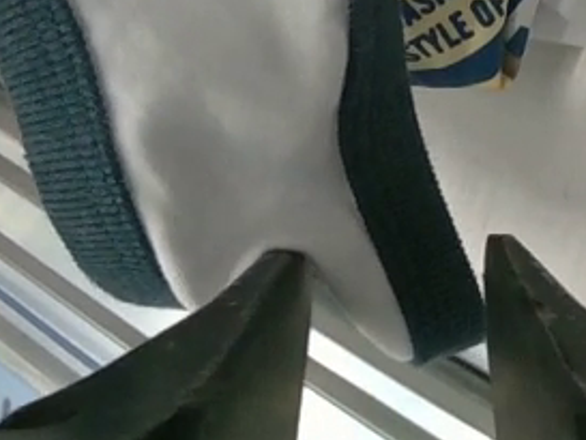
nearer to lens (the spot at pixel (250, 168) / the spot at pixel (475, 104)): spot at pixel (250, 168)
nearer to lens (the spot at pixel (541, 65) / the spot at pixel (438, 252)): spot at pixel (438, 252)
nearer to lens (the spot at pixel (1, 247) / the spot at pixel (541, 335)): spot at pixel (541, 335)
the spot at pixel (295, 389) depth from viewpoint (inches): 5.3
